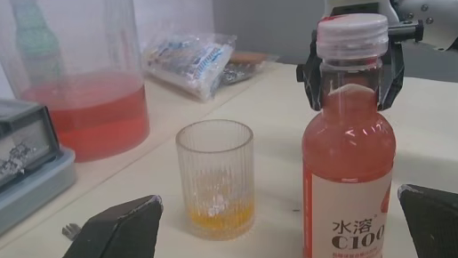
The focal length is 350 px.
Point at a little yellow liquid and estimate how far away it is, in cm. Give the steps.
Pixel: (215, 216)
Opposite edges: (194, 225), (254, 216)
Size in pixels = sqrt((254 - 194)**2 + (225 - 216)**2) = 61 px
Actual size ~ 5.7 cm
Depth = focal length * actual size / size in pixels = 350 * 5.7 / 61 = 32.7 cm
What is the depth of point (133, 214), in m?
0.080
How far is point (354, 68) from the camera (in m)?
0.198
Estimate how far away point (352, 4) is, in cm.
24.7
